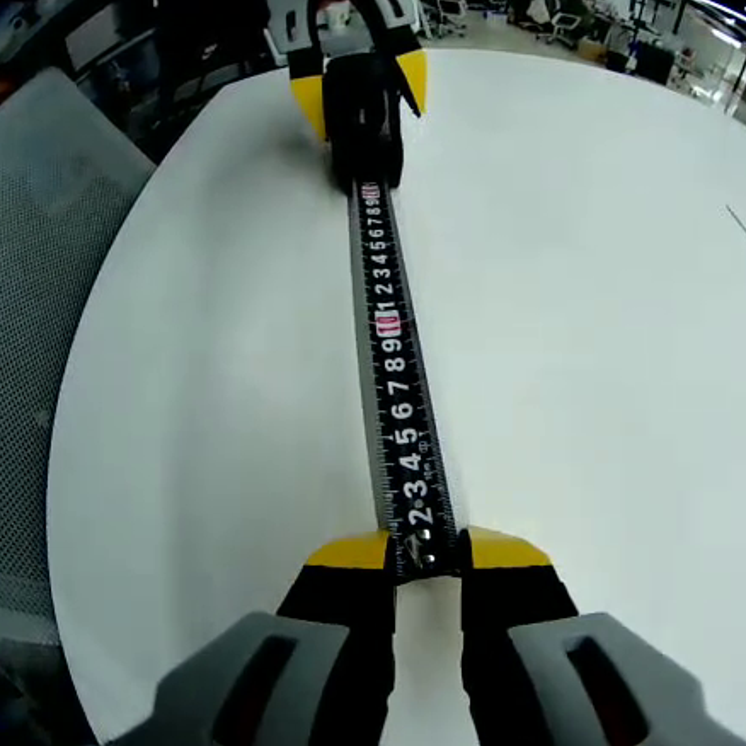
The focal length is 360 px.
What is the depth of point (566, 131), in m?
0.28
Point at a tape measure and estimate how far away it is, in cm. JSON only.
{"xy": [409, 472], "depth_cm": 12.6}
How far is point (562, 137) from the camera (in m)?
0.27
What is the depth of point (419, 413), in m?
0.14
